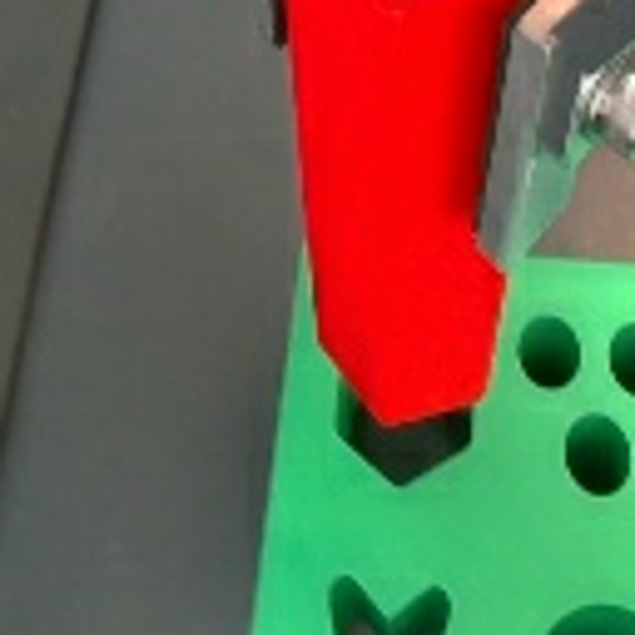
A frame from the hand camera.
* **distance from the surface at (444, 488) to the surface at (121, 503):** 140mm
* **the surface at (7, 592) to the surface at (17, 76) dist:** 183mm
* **range to the surface at (240, 181):** 378mm
* **camera depth of the surface at (7, 592):** 320mm
* **sensor-to-surface at (121, 503) distance:** 328mm
